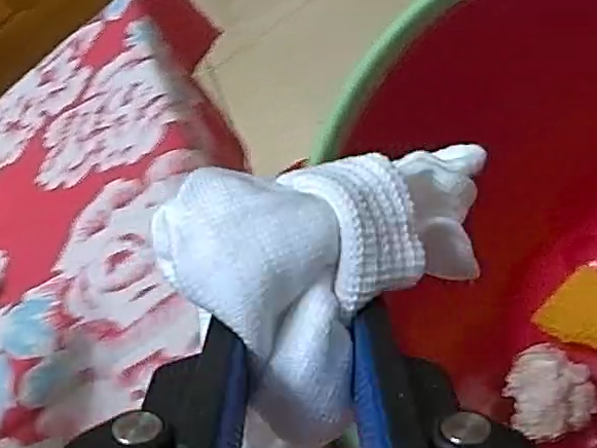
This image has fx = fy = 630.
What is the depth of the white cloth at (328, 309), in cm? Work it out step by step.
True size ≈ 5.2 cm
Edge pixels: (316, 167), (340, 433)
Size in the image = √((340 − 316)² + (433 − 167)²) = 267 px
Distance = focal length × true size / size in the image = 630 × 5.2 / 267 = 12.3 cm
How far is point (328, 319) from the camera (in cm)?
11.0
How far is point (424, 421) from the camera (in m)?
0.083
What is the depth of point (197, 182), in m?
0.121
